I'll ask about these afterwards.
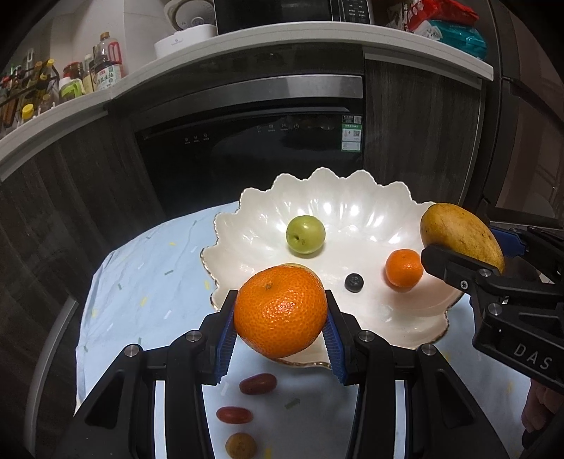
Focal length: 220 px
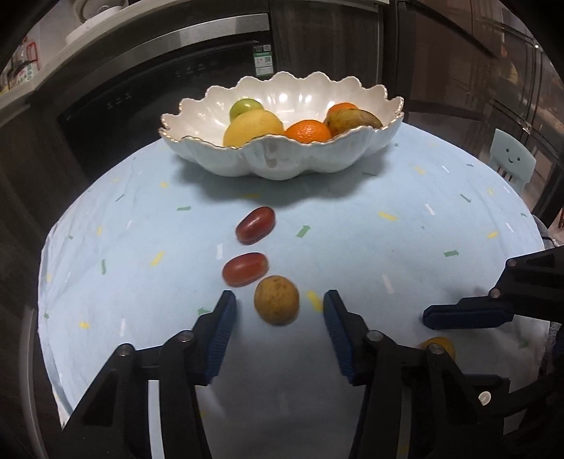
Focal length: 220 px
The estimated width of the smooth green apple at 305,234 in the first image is 5 cm.
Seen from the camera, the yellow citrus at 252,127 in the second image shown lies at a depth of 17 cm.
